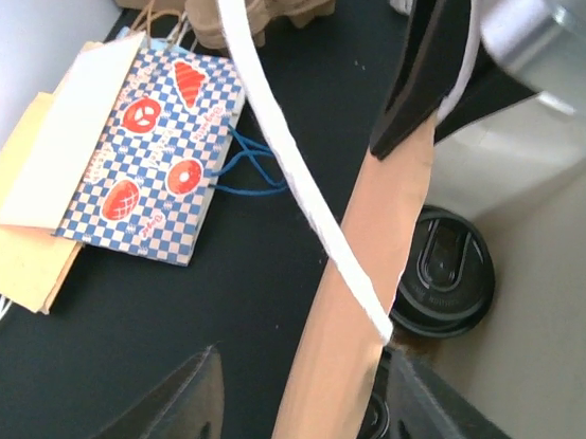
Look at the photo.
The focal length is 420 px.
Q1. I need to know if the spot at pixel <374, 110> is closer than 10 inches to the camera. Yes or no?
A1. no

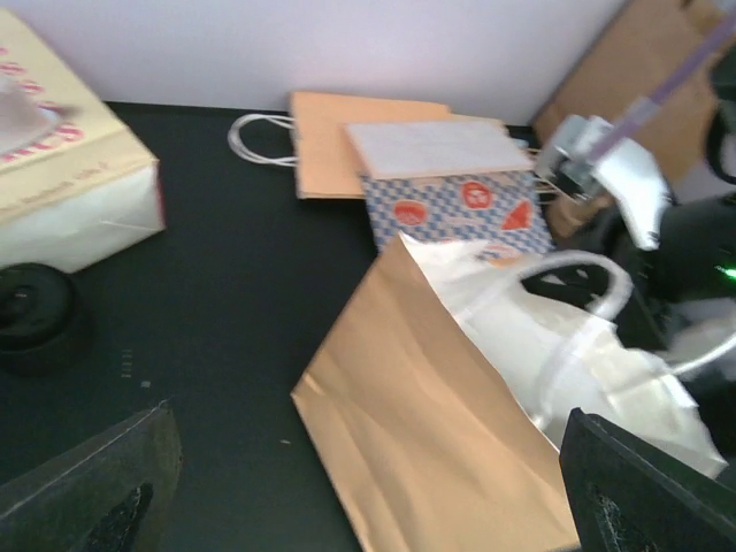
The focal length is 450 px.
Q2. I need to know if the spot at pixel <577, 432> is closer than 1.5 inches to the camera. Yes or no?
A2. no

